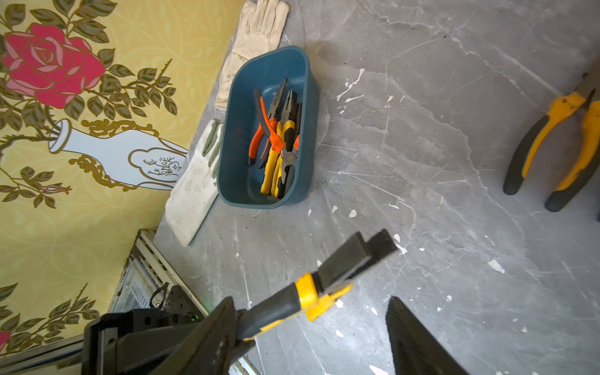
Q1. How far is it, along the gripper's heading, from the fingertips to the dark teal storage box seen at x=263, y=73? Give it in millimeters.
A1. about 369 mm

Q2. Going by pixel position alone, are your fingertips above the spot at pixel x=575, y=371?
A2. yes

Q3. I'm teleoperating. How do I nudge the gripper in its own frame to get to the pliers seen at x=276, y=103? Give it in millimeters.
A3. 57 mm to the left, then 46 mm up, then 344 mm forward

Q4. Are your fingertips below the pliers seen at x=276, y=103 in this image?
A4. yes

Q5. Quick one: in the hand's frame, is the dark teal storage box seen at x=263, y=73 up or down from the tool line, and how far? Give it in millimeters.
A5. 91 mm up

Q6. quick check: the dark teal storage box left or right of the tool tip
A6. left

